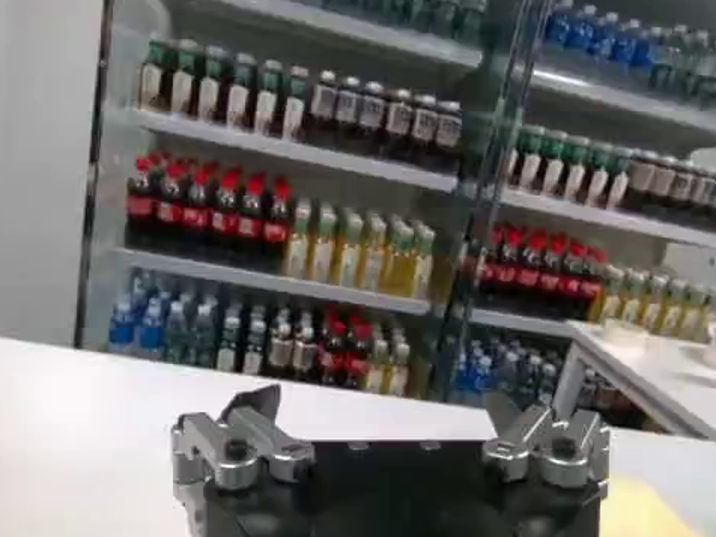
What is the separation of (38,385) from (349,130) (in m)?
1.040

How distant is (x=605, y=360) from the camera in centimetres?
113.3

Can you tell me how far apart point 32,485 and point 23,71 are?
73.47 inches

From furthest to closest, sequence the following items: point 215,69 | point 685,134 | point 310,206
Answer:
1. point 685,134
2. point 310,206
3. point 215,69

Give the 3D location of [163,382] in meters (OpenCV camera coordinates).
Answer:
(-0.229, 0.134, 0.578)

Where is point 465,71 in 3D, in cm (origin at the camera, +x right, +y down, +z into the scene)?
(31.3, -57.4, 145.1)

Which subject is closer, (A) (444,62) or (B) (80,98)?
(A) (444,62)

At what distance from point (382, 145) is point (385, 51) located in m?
0.290

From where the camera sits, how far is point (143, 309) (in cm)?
137.7

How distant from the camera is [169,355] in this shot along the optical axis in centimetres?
137.2

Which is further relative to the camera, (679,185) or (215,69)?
(679,185)

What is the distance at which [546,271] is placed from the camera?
1.501 m

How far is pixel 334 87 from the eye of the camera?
4.395 feet

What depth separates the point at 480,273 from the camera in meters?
1.346

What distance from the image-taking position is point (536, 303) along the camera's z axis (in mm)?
1536

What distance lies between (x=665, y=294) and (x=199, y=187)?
144.8 cm

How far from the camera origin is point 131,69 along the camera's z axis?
1254 mm
